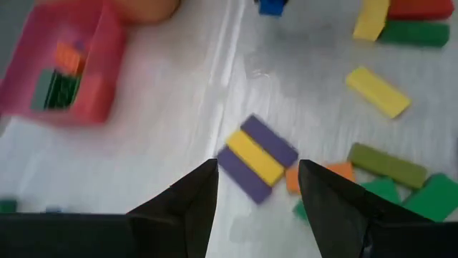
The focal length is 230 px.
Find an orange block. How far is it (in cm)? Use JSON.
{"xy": [70, 60], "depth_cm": 35.1}
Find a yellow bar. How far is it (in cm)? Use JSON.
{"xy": [250, 153], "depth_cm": 27.5}
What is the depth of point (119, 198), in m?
0.297
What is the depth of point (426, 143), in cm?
26.2
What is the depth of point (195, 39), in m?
0.365
